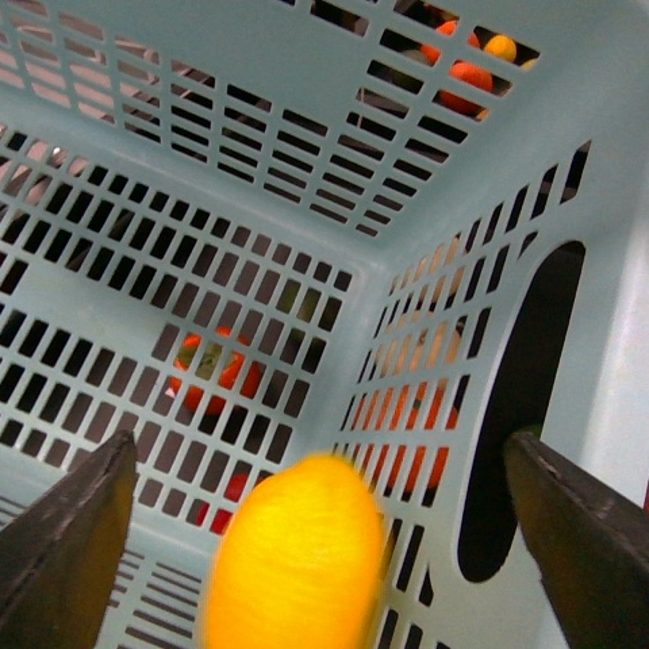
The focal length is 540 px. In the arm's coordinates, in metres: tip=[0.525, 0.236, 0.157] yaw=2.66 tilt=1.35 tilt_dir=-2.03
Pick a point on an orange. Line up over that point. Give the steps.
Orange: pixel (295, 575)
Going straight down, the gripper lands at: (321, 640)
Error right in the image ≈ -0.009 m
Error up in the image ≈ 0.019 m
Image right, in the arm's axes = (cos(yaw), sin(yaw)) = (cos(2.66), sin(2.66)) = (-0.886, 0.463)
Image up, in the arm's axes = (-sin(yaw), cos(yaw)) = (-0.463, -0.886)
Move = error right * image right + error up * image up = -0.009 * (-0.886, 0.463) + 0.019 * (-0.463, -0.886) = (-0.001, -0.021) m
New position = tip + move = (0.525, 0.236) + (-0.001, -0.021) = (0.524, 0.215) m
Distance to move = sqrt((-0.001)^2 + (-0.021)^2) = 0.021 m
Lined up to begin with (within 0.02 m)? 0.021 >= 0.02, so no
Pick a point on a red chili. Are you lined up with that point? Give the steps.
Red chili: pixel (194, 404)
Going straight down, the gripper lands at: (321, 640)
Error right in the image ≈ -0.070 m
Error up in the image ≈ 0.149 m
Image right, in the arm's axes = (cos(yaw), sin(yaw)) = (cos(2.66), sin(2.66)) = (-0.886, 0.463)
Image up, in the arm's axes = (-sin(yaw), cos(yaw)) = (-0.463, -0.886)
Move = error right * image right + error up * image up = -0.070 * (-0.886, 0.463) + 0.149 * (-0.463, -0.886) = (-0.007, -0.164) m
New position = tip + move = (0.525, 0.236) + (-0.007, -0.164) = (0.518, 0.072) m
Distance to move = sqrt((-0.007)^2 + (-0.164)^2) = 0.164 m
Lined up (within 0.02 m)? 0.164 >= 0.02, so no
